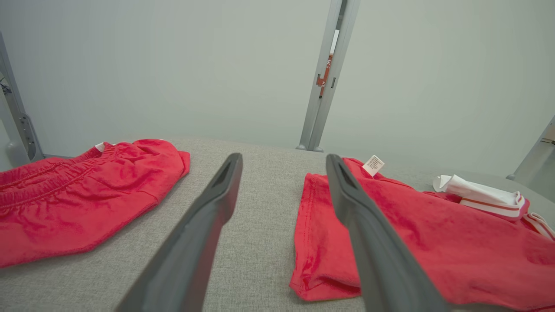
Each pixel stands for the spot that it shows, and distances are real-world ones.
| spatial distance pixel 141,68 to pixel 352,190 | 77.8 cm. |
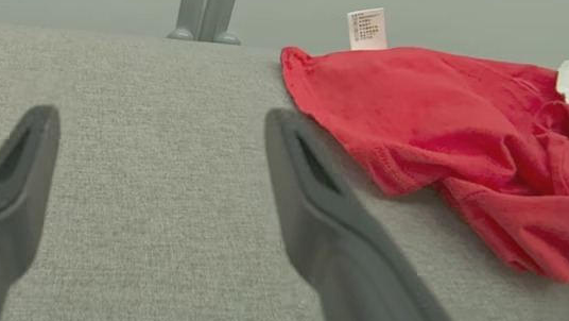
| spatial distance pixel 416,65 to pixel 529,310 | 15.7 cm. |
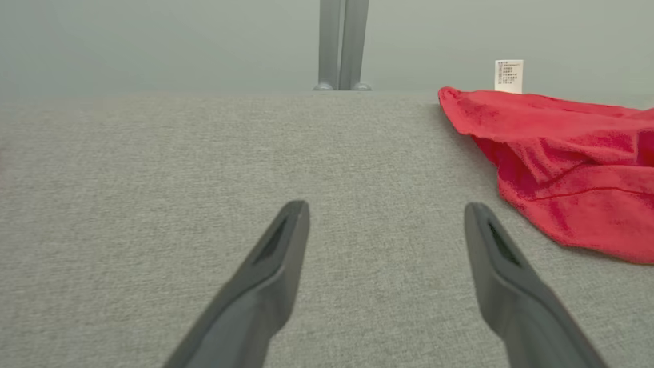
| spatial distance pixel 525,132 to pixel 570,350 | 22.3 cm. |
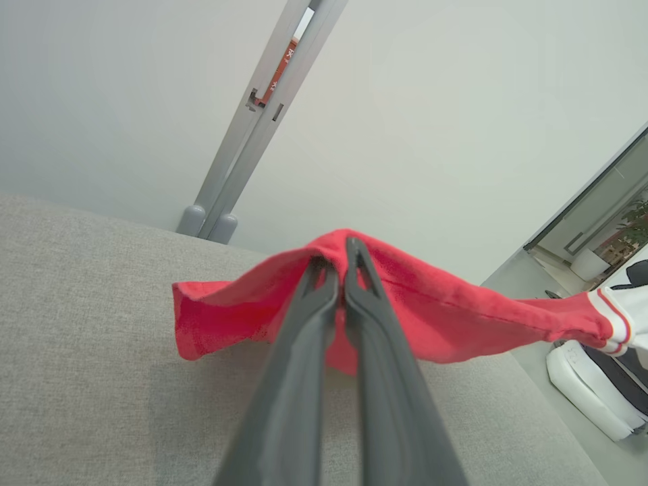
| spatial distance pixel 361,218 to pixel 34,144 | 65.4 cm. |
